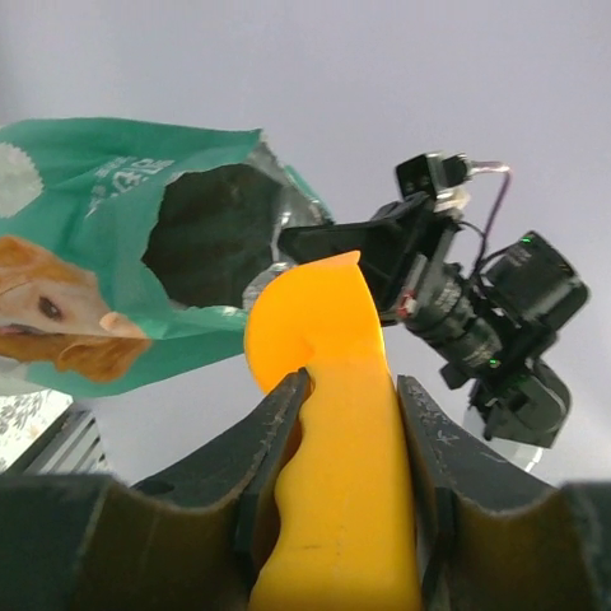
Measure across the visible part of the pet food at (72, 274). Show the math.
Actual size: about 15.7 cm
Opposite edges: (71, 120), (73, 394)
Apparent size = sqrt((73 - 71)^2 + (394 - 120)^2) = 274 px
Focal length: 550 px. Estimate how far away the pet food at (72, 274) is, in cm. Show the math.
Depth = focal length * actual size / apparent size = 550 * 15.7 / 274 = 31.5 cm
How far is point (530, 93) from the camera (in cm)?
72.4
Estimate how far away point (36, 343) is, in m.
0.301
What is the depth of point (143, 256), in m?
0.299
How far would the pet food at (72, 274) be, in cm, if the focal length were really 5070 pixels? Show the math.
Depth = focal length * actual size / apparent size = 5070 * 15.7 / 274 = 290.5 cm
